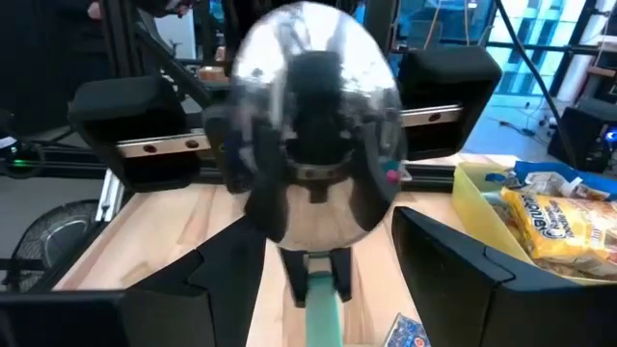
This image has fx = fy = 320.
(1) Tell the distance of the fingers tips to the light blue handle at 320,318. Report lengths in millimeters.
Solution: It's 31 mm.
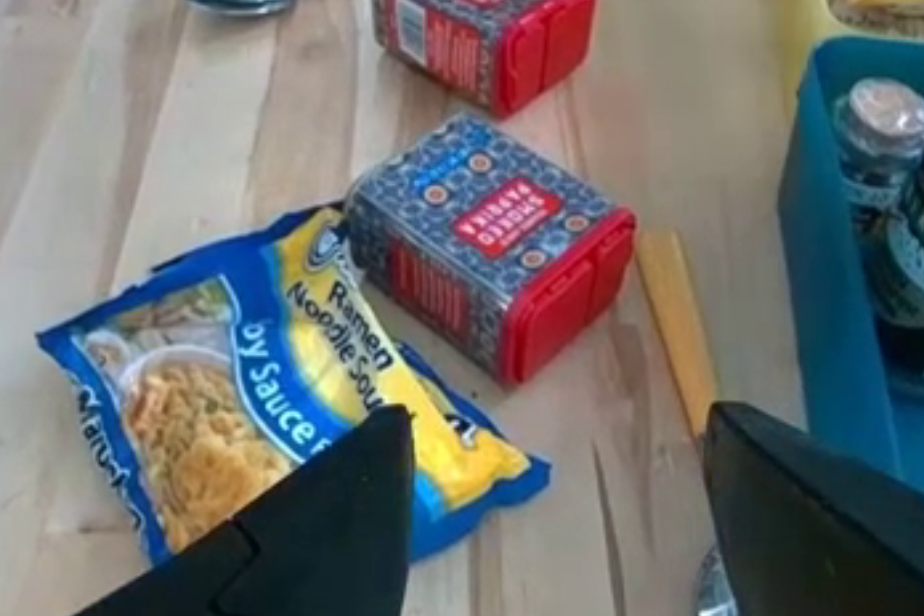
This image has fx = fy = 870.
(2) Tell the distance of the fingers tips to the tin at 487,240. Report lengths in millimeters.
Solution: It's 185 mm.
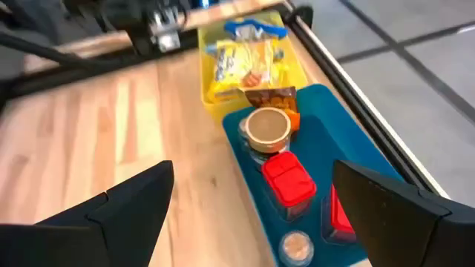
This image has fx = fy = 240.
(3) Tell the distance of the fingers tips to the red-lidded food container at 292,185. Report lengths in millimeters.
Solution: It's 198 mm.
